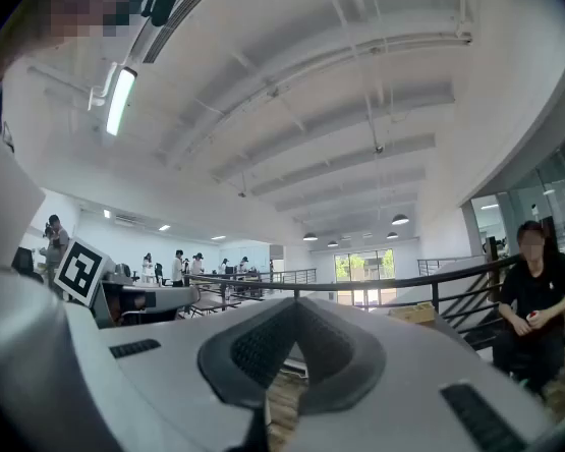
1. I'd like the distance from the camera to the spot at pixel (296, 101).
The camera is 210.9 cm from the spot at pixel (296, 101).
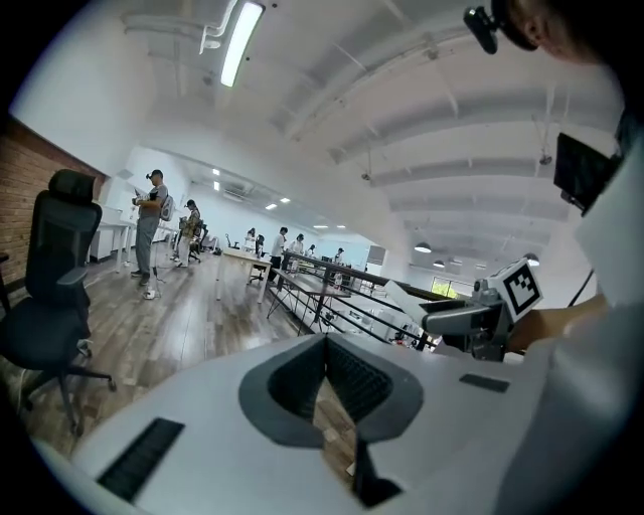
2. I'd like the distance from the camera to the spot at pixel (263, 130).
The camera is 245.3 cm from the spot at pixel (263, 130).
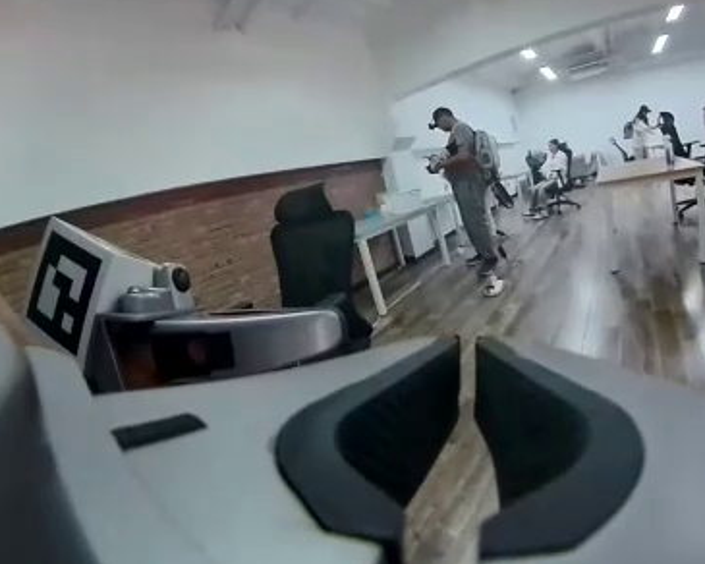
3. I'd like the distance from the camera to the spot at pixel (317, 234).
The camera is 142.4 cm from the spot at pixel (317, 234).
